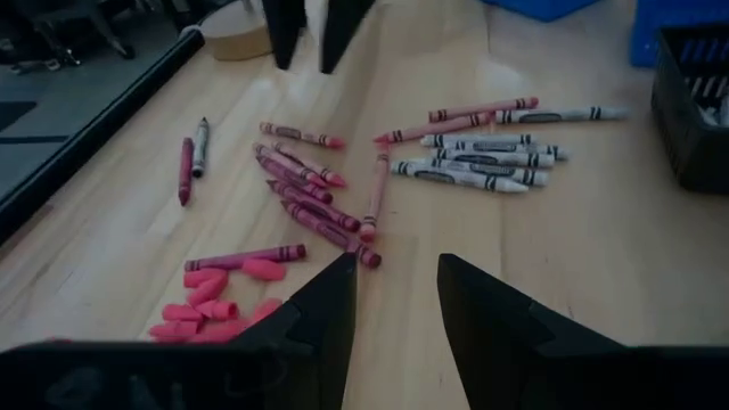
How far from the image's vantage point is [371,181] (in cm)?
26.8

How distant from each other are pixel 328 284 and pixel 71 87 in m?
3.48

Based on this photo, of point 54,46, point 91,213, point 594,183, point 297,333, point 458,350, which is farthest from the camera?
point 54,46

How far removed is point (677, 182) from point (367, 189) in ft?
0.63

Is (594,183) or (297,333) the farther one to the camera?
(594,183)

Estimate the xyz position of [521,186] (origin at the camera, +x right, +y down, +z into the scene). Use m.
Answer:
(0.097, -0.014, 0.232)

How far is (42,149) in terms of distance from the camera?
2096mm

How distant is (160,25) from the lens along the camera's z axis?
3178 millimetres

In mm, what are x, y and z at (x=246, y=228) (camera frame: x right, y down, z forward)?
(-85, 14, 259)

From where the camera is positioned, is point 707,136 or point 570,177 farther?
point 570,177

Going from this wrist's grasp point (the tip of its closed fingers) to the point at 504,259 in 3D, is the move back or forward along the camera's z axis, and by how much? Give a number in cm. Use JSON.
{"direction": "forward", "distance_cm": 9.7}

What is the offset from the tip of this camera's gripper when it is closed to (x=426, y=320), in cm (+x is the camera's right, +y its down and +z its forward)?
(2.1, 3.9, 8.1)

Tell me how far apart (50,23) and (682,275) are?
12.920 ft

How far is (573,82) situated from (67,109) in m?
3.04

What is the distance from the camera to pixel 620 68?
304 millimetres

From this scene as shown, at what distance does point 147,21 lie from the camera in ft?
10.92

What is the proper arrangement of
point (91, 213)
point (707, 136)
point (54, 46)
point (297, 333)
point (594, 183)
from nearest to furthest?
point (297, 333), point (707, 136), point (594, 183), point (91, 213), point (54, 46)

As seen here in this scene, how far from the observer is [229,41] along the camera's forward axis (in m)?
0.45

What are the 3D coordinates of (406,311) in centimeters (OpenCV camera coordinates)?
(2.1, 5.5, 19.5)

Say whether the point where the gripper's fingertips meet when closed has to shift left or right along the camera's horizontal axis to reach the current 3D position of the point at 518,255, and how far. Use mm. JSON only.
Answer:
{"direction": "right", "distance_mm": 75}

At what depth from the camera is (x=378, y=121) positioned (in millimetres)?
318

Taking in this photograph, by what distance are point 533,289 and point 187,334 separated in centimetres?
18.7

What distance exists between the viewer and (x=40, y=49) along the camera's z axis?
2.89m

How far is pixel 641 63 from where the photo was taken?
29.8cm

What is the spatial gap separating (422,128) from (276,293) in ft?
0.54

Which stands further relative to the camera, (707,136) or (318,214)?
(318,214)

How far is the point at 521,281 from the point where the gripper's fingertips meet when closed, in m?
0.11
